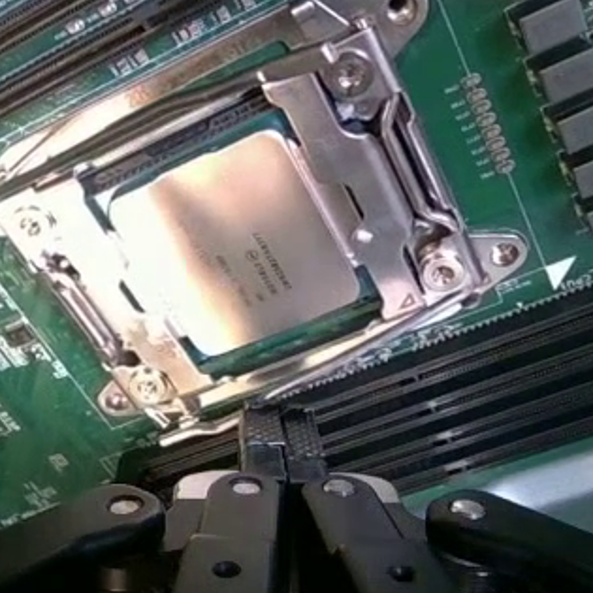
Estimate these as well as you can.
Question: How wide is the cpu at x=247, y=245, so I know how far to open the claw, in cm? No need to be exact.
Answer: Roughly 4 cm.

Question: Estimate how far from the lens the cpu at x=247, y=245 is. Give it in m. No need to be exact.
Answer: 0.15 m, roughly.

